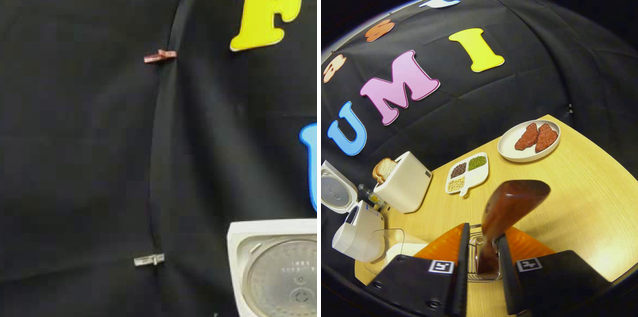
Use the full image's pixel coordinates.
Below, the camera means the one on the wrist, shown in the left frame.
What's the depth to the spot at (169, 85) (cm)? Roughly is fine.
120 centimetres
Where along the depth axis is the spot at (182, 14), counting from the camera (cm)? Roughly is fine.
125 centimetres
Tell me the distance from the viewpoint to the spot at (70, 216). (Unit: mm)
981 millimetres
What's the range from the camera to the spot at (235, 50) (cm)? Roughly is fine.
107 centimetres
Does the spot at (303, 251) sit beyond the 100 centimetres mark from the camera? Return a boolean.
False
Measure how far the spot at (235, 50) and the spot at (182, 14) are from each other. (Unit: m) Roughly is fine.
0.34 metres
